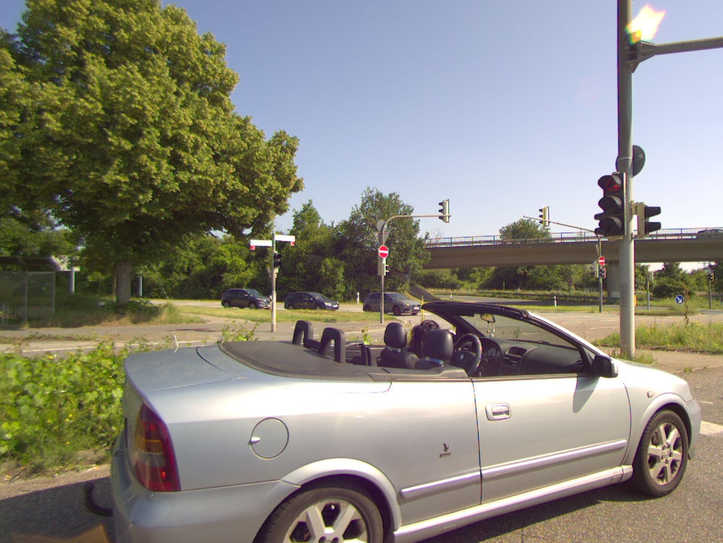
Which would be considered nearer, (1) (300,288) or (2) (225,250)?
(1) (300,288)

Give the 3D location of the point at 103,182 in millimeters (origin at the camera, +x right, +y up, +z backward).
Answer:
(-9544, 3165, -18293)

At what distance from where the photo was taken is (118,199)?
57.6 feet

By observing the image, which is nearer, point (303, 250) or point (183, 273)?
point (303, 250)

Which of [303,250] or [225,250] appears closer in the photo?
[303,250]

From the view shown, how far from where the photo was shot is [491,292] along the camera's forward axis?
71346mm

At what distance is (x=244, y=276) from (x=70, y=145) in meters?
36.3

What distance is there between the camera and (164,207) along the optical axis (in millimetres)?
18615

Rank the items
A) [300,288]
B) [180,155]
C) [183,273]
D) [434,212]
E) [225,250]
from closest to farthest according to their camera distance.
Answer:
1. [180,155]
2. [434,212]
3. [300,288]
4. [225,250]
5. [183,273]

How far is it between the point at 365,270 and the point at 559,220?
78.4 feet

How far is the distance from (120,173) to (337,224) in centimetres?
3516

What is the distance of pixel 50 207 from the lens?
18.6 metres

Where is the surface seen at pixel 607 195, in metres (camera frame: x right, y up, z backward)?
(4.51, 1.34, -8.34)

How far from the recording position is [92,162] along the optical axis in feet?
55.5

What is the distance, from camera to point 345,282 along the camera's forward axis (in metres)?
48.5

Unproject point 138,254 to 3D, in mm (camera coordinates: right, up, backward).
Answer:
(-9914, 719, -21914)

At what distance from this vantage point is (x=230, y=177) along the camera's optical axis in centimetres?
1872

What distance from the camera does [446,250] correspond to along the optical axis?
57233 mm

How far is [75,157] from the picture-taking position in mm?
17444

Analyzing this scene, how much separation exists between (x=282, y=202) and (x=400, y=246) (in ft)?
90.1

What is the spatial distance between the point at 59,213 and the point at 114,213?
8.99ft

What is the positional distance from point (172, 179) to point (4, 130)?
6491 mm

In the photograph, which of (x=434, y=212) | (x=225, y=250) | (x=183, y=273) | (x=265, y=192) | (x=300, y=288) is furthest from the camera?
(x=183, y=273)
